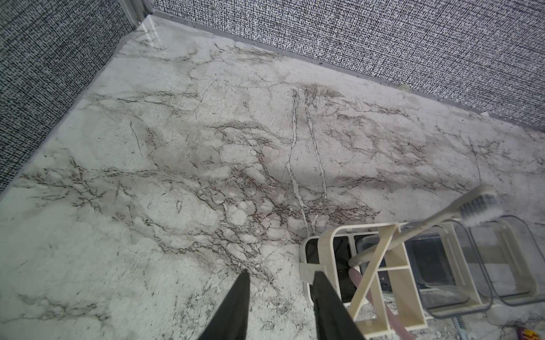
what's the forward distance to the grey toothbrush at 477,207 from the fingertips along the gripper's axis
[a] 29 mm
[b] 61 mm
Answer: [a]
Tell me the horizontal and vertical moves to align the end effector with the grey toothbrush at 477,207.
[a] 116 mm to the right, 21 mm down
[b] 116 mm to the right, 21 mm up
[c] 116 mm to the left, 21 mm up
[d] 116 mm to the left, 21 mm down
Answer: [b]
